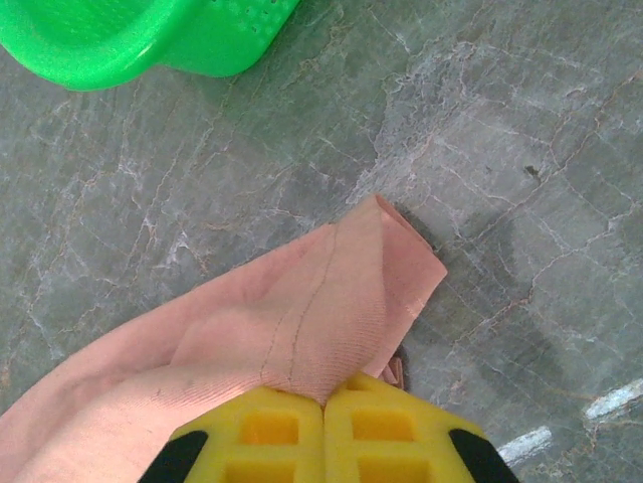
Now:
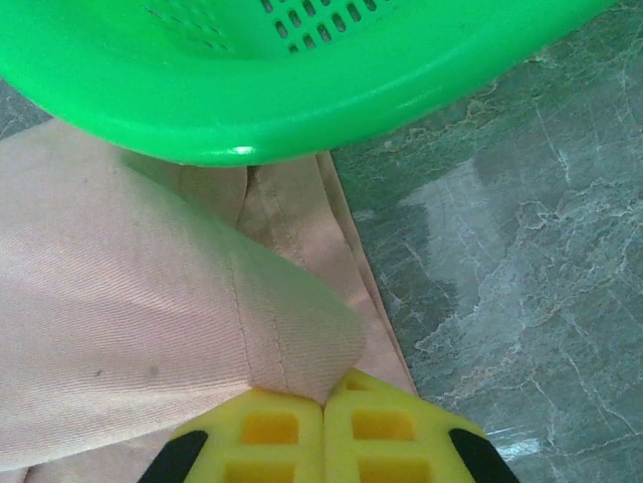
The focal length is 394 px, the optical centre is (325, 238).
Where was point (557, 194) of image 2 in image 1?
[403, 62]
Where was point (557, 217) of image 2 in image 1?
[409, 77]
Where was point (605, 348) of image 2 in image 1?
[472, 152]
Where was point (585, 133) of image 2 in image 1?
[408, 15]
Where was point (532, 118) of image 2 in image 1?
[372, 21]
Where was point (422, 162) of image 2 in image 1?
[313, 80]
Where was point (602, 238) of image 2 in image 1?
[443, 78]
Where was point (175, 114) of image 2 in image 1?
[106, 59]
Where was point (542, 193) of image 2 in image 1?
[393, 66]
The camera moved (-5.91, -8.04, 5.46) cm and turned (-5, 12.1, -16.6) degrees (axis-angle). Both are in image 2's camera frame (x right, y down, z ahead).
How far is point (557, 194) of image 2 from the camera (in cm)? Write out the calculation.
Match in image 1: (403, 62)
Lens distortion: small
Corrected for the turn = (403, 62) rotated by (5, -12.1, 16.6) degrees = (373, 44)
Disparity in x = 373 - 557 = -184 px
Pixels from centre = 373 - 325 = 48 px
Depth = (focal length × move right - pixels from centre × move ahead) / disparity = (394 × (-5.91) - 48 × 5.46) / (-184) = (-2328.54 - 262.08) / (-184) = -2590.62 / (-184) = 14.1 cm
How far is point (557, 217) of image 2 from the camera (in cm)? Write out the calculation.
Match in image 1: (409, 77)
Lens distortion: small
Corrected for the turn = (409, 77) rotated by (5, -12.1, 16.6) degrees = (374, 61)
Disparity in x = 374 - 557 = -183 px
Pixels from centre = 374 - 325 = 49 px
Depth = (focal length × move right - pixels from centre × move ahead) / disparity = (394 × (-5.91) - 49 × 5.46) / (-183) = (-2328.54 - 267.54) / (-183) = -2596.08 / (-183) = 14.2 cm
